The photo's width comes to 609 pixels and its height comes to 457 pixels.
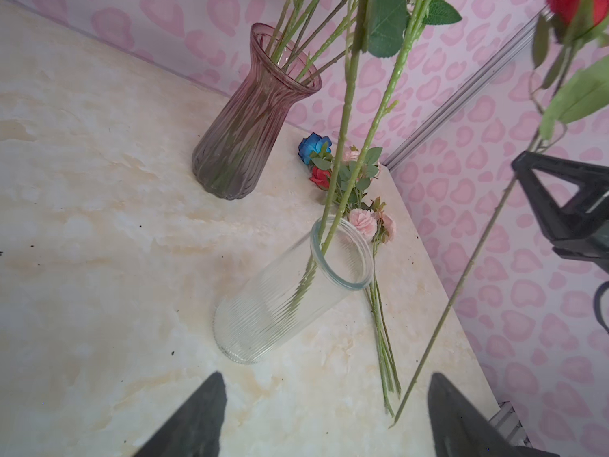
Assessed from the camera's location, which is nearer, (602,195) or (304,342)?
(602,195)

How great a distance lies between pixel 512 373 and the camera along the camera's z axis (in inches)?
25.21

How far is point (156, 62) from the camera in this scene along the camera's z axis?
54.4 centimetres

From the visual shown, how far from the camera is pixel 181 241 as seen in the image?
1.216 ft

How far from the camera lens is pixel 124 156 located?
388 millimetres

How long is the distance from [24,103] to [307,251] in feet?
1.273

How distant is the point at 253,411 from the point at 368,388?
0.194 meters

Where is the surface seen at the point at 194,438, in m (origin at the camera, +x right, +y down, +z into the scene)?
(-0.029, 0.053, 0.074)

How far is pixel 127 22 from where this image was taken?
1.592ft

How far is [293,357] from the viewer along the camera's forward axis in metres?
0.375

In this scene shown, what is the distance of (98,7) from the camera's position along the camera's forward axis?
462 millimetres

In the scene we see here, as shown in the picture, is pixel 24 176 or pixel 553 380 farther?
pixel 553 380

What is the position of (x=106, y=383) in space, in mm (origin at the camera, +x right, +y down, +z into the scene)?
(-179, 132, 260)

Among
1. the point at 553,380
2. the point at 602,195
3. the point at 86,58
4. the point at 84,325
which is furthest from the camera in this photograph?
the point at 553,380

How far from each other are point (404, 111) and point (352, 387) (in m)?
0.711

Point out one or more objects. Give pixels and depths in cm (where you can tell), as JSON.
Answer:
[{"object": "clear glass vase", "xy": [295, 293]}, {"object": "purple ribbed vase", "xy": [248, 124], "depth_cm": 36.1}]

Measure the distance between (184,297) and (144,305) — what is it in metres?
0.041

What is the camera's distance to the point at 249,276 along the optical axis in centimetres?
40.1
